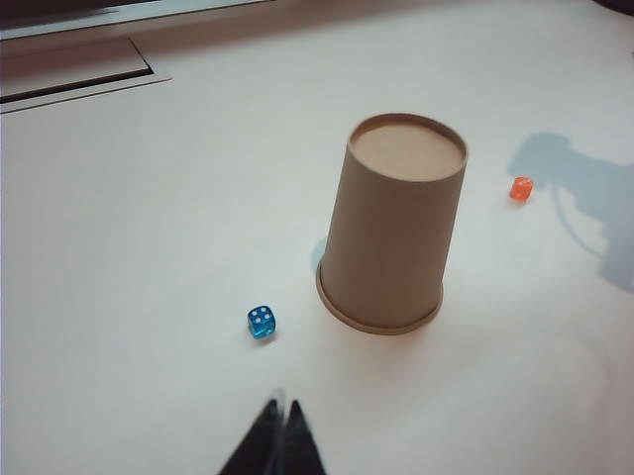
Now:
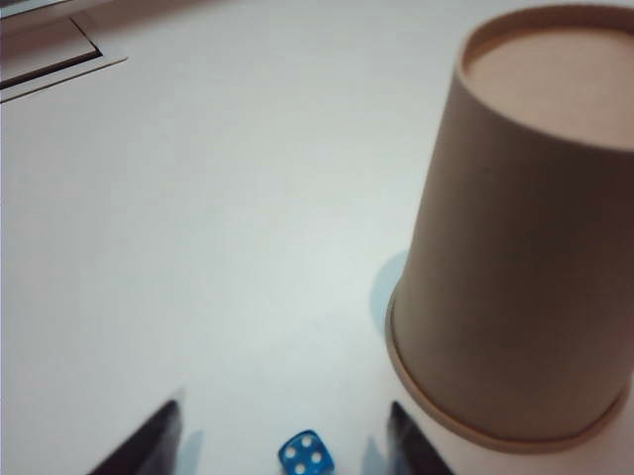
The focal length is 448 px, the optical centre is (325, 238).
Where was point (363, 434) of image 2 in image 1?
[293, 320]
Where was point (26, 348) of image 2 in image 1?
[103, 257]
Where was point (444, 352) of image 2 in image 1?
[339, 276]
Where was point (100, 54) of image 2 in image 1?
[152, 72]
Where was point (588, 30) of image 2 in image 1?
[417, 127]
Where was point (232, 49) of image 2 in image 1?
[249, 84]
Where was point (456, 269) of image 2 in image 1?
[344, 229]
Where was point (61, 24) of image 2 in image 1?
[121, 42]
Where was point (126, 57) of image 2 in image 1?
[171, 78]
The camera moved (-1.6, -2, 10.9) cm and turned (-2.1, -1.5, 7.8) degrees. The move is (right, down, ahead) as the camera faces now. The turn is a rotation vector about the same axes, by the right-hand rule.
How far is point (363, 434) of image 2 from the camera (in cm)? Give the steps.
Match in image 1: (293, 320)
Lens distortion: small
With the camera's turn undone = (293, 320) rotated by (2.1, 1.5, -7.8) degrees = (315, 306)
Parallax in y = 306 − 434 = -128 px
Pixels from centre = 306 − 238 = 68 px
Depth = (focal length × move down − pixels from centre × move ahead) ÷ parallax = (448 × (-2) − 68 × 10.9) ÷ (-128) = (-896 − 741.2) ÷ (-128) = -1637.2 ÷ (-128) = 12.8 cm
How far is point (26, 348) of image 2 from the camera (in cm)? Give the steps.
Match in image 1: (103, 257)
Lens distortion: small
With the camera's turn undone = (103, 257) rotated by (2.1, 1.5, -7.8) degrees = (121, 269)
Parallax in x = 121 − 26 = 95 px
Pixels from centre = 121 − 325 = -204 px
Depth = (focal length × move right − pixels from centre × move ahead) ÷ parallax = (448 × (-1.6) − (-204) × 10.9) ÷ 95 = (-716.8 − (-2223.6)) ÷ 95 = 1506.8 ÷ 95 = 15.9 cm
